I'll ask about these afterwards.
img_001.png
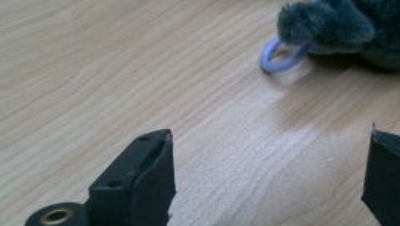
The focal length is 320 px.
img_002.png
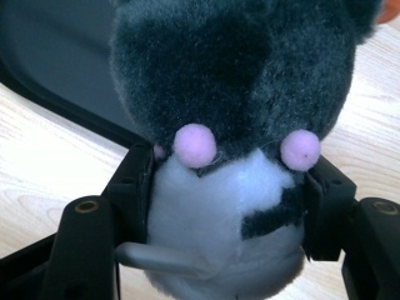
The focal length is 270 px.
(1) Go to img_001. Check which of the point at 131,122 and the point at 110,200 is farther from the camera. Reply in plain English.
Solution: For the point at 131,122 versus the point at 110,200, the deeper object is the point at 131,122.
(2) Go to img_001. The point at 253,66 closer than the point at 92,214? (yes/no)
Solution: no
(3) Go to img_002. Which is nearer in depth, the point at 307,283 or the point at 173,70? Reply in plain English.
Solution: Of the point at 307,283 and the point at 173,70, the one in front from the camera's view is the point at 173,70.
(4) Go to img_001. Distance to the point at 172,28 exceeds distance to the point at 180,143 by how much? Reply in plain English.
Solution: From the camera, the point at 172,28 is more distant than the point at 180,143 by 2.1 inches.
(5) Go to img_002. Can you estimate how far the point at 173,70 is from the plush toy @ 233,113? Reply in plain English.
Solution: Going straight from the plush toy @ 233,113 to the point at 173,70 covers 0.7 inches.
